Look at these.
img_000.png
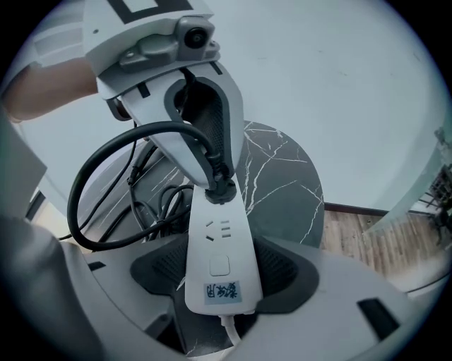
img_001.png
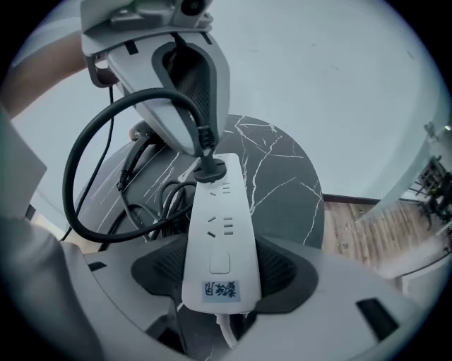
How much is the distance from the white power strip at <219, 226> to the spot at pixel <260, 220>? around 5.2 cm
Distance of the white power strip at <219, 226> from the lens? around 9.2 cm
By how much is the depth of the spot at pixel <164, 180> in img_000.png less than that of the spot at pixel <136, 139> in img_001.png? 5.2 cm
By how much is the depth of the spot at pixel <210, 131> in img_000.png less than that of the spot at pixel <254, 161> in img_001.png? 9.5 cm
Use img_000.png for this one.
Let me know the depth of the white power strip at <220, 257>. around 7.4 cm
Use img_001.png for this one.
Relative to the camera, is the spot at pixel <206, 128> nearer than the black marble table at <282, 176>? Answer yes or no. yes
